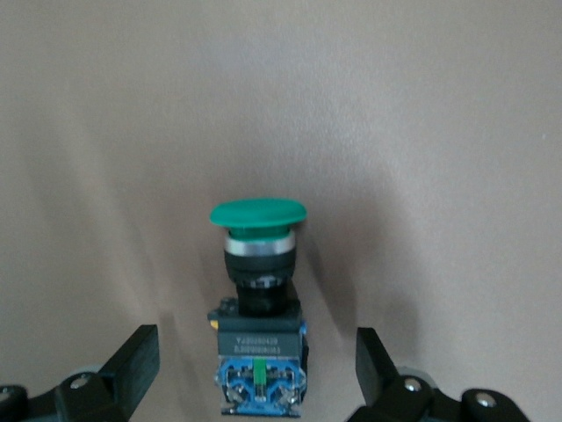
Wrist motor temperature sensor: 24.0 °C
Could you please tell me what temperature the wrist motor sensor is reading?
The wrist motor temperature sensor is reading 24.0 °C.
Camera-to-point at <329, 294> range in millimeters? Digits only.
152
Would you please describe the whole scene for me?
A push-button switch with a wide green mushroom-shaped head sits near the bottom centre, in front of a plain greyish-beige surface. Below its head are a silvery ring, a black neck and a dark and blue contact block with printed lettering. Two black gripper fingers reach in from the lower left and lower right, and soft shadows fall on the surface behind.
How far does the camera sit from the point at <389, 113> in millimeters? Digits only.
145
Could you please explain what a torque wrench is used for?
A torque wrench is used to tighten a nut or bolt to a specific torque.
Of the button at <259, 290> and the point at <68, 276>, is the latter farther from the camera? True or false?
True
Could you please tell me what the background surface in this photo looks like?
It is a plain, smooth-looking surface in a greyish-beige colour.
